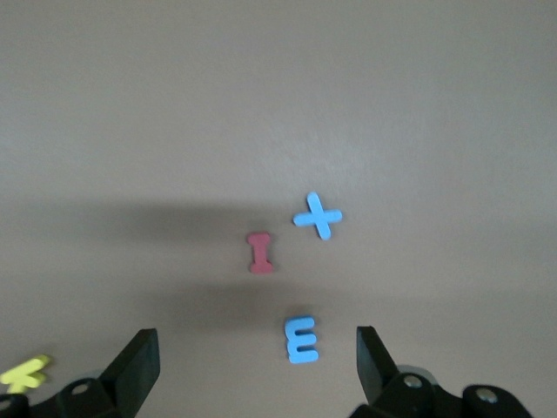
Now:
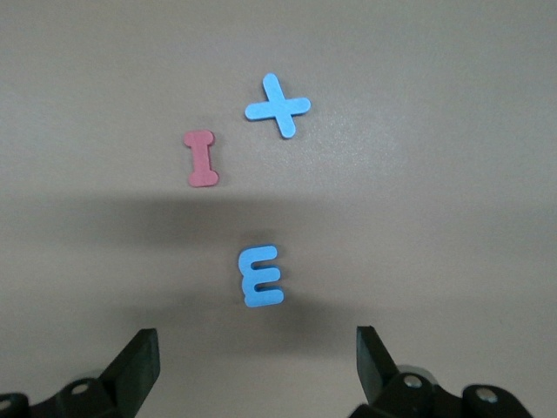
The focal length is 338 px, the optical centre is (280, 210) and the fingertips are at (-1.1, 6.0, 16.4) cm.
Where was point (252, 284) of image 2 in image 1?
[295, 346]
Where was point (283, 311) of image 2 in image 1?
[317, 366]
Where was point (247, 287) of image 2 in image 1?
[291, 348]
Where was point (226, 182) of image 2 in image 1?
[278, 270]
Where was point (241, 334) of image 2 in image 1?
[284, 383]
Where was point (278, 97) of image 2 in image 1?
[318, 209]
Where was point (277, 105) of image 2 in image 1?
[317, 215]
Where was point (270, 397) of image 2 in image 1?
out of view
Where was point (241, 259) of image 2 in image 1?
[287, 327]
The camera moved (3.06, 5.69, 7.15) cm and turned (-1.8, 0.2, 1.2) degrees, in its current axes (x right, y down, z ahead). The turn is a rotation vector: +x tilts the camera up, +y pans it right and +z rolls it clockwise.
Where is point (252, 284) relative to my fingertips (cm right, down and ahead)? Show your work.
In image 1: (295, 346)
Lens distortion: small
Corrected for the turn = (295, 346) rotated by (1.8, -0.2, -1.2) degrees = (296, 333)
Disparity in y = 333 - 284 = 49 px
Pixels from centre = 333 - 210 = 123 px
Depth = (focal length * move down - pixels from centre * move ahead) / disparity = (338 * 5.69 - 123 * 7.15) / 49 = (1923.22 - 879.45) / 49 = 1043.77 / 49 = 21.3 cm
Right of the camera = (x - centre x) * depth / focal length = (252 - 280) * 21.3 / 338 = -1.8 cm
Down from the camera = (y - centre y) * depth / focal length = (284 - 210) * 21.3 / 338 = 4.7 cm
Offset = (right, down, depth) - fingertips = (-1.8, 4.7, 21.3) - (-1.1, 6.0, 16.4) = (-0.7, -1.3, 4.9) cm
Between the fingers? no
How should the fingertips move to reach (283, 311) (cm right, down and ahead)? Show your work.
In image 1: (317, 366)
Lens distortion: small
Corrected for the turn = (317, 366) rotated by (1.8, -0.2, -1.2) degrees = (318, 352)
Disparity in y = 352 - 311 = 41 px
Pixels from centre = 352 - 210 = 142 px
Depth = (focal length * move down - pixels from centre * move ahead) / disparity = (338 * 5.69 - 142 * 7.15) / 41 = (1923.22 - 1015.3) / 41 = 907.92 / 41 = 22.1 cm
Right of the camera = (x - centre x) * depth / focal length = (283 - 280) * 22.1 / 338 = 0.2 cm
Down from the camera = (y - centre y) * depth / focal length = (311 - 210) * 22.1 / 338 = 6.6 cm
Offset = (right, down, depth) - fingertips = (0.2, 6.6, 22.1) - (-1.1, 6.0, 16.4) = (1.3, 0.6, 5.7) cm
Between the fingers? no
